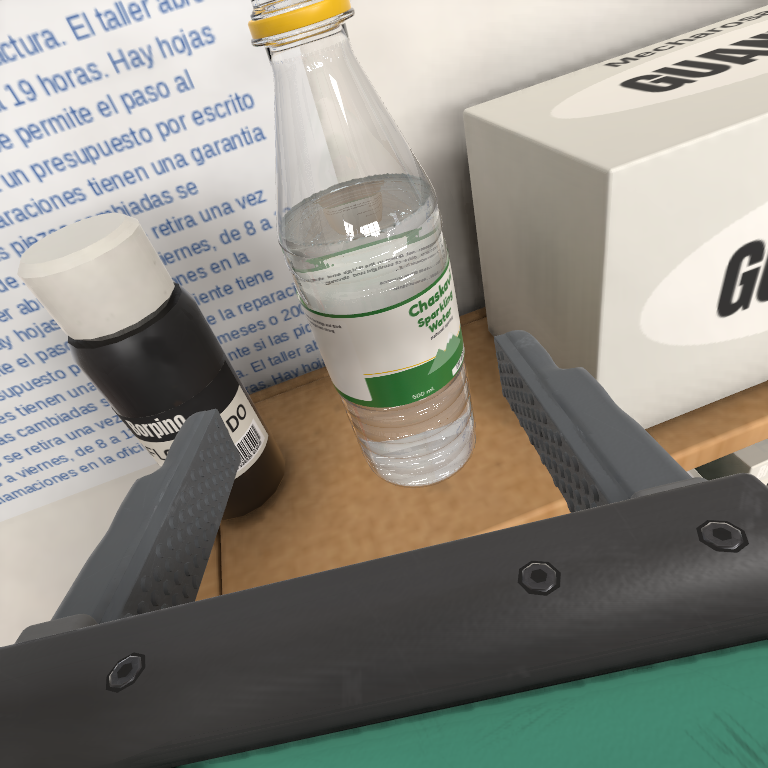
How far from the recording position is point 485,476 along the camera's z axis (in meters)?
0.252

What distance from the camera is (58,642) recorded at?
6.6cm

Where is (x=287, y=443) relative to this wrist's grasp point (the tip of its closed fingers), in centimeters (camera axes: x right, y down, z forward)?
(-5.2, 3.2, 15.1)

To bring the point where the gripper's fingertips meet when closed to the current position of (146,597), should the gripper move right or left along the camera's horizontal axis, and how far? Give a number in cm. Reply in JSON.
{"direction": "left", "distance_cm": 3.9}

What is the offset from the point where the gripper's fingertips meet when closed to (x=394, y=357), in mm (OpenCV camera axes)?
(11, -15, 43)

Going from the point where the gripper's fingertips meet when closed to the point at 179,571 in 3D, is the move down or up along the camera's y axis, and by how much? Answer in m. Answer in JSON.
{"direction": "down", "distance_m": 0.036}

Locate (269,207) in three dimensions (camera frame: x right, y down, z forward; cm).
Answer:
(-6.6, -10.1, 28.4)

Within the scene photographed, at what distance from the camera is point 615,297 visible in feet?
0.626

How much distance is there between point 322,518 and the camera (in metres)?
0.256

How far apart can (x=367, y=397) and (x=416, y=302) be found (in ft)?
0.163

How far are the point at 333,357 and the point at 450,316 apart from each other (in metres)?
0.051

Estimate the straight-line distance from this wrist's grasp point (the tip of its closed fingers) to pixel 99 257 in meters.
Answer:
0.110

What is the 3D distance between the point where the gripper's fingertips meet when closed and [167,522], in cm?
6.5

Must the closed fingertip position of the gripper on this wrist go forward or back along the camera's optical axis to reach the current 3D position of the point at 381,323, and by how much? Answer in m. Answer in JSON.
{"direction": "forward", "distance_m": 0.032}

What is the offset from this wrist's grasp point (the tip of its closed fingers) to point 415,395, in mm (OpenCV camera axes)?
(20, 0, 58)

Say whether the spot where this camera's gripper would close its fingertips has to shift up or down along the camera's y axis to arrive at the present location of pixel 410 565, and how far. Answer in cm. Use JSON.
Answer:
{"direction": "down", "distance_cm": 1.8}

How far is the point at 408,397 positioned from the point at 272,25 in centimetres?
13.5

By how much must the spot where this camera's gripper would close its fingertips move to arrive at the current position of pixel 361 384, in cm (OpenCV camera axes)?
(-0.3, -0.5, 5.6)

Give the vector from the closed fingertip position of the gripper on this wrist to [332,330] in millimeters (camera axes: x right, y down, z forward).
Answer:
(-13, -26, 40)

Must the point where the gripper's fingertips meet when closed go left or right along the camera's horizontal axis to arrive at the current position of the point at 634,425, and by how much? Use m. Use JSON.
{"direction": "right", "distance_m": 0.055}
